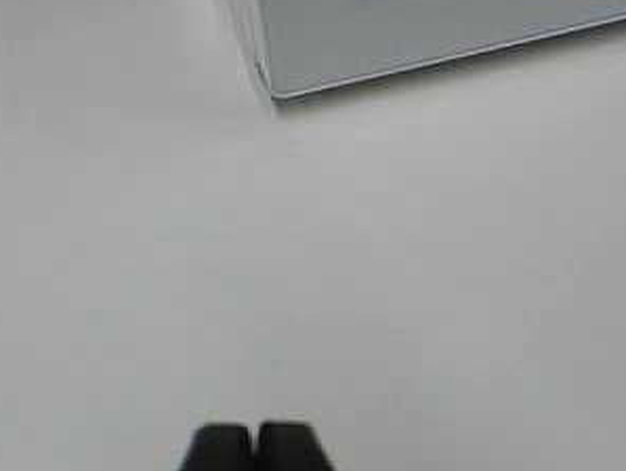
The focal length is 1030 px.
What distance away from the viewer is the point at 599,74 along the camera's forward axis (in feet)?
1.72

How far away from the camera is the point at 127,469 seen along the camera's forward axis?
0.40 meters

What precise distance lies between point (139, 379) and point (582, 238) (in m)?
0.20

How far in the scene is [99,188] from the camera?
50.3cm

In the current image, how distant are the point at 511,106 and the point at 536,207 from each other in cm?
6.8

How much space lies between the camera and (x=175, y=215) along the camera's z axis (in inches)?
19.11

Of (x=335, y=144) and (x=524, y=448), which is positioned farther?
(x=335, y=144)

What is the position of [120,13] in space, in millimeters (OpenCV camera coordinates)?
(-112, -129, 597)

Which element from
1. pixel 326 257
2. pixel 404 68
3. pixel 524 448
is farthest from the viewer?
pixel 404 68

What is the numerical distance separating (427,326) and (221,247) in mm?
102

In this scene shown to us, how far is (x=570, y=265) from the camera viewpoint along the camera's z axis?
1.463 ft

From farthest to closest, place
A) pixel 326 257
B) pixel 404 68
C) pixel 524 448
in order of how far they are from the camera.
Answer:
pixel 404 68 → pixel 326 257 → pixel 524 448

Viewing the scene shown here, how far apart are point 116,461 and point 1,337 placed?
8.7cm

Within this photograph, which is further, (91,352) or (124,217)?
(124,217)

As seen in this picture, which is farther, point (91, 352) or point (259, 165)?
point (259, 165)

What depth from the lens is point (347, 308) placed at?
0.44 metres

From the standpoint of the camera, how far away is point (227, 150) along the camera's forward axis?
1.682 ft

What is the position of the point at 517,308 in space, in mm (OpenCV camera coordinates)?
(84, 30, 434)

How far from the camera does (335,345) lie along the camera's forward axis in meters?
0.43

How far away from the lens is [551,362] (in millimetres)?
415

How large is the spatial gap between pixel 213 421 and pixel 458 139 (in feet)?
0.61

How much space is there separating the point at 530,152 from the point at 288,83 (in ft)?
0.39

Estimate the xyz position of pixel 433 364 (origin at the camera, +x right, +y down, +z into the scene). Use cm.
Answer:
(4.8, 5.2, 41.9)
